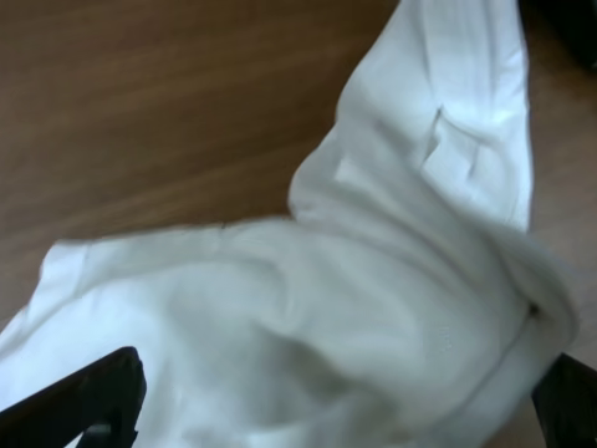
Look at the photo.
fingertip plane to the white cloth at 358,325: 0.095 m
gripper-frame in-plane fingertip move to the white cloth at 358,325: right 0.010 m, down 0.067 m
